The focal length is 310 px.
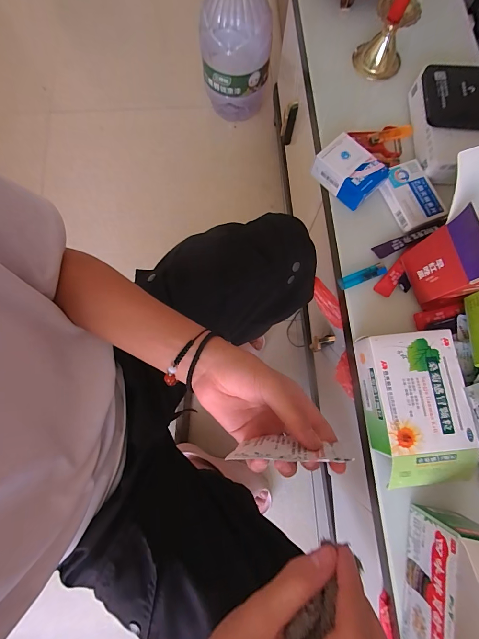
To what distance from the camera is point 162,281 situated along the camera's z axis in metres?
0.451

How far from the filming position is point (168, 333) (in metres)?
0.303

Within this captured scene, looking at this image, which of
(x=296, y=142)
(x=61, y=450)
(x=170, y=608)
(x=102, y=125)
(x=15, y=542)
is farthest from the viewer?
(x=102, y=125)

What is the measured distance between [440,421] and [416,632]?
0.795 ft

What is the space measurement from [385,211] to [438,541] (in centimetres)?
46.5

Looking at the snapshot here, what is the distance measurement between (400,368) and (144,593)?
40.8cm

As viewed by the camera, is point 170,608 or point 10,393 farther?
point 170,608

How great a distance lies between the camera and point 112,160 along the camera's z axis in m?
1.070

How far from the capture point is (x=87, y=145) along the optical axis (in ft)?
3.529

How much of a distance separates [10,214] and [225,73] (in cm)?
96.6

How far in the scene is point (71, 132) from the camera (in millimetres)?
1081

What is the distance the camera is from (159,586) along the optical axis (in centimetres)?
35.8

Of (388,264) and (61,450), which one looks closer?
(61,450)

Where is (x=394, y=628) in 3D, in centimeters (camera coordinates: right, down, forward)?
(20.9, 41.5, 41.4)

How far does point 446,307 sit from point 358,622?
0.437 meters

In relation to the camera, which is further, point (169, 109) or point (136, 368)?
point (169, 109)

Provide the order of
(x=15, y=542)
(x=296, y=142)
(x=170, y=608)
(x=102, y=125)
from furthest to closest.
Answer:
(x=102, y=125) → (x=296, y=142) → (x=170, y=608) → (x=15, y=542)

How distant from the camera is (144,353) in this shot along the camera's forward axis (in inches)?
12.32

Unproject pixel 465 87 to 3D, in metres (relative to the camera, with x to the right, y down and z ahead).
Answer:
(0.362, -0.372, 0.494)

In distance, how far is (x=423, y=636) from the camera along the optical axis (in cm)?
35.1

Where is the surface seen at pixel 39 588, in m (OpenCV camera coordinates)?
(-0.176, 0.236, 0.271)

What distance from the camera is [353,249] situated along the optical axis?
51.8 cm

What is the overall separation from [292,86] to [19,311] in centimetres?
105.1
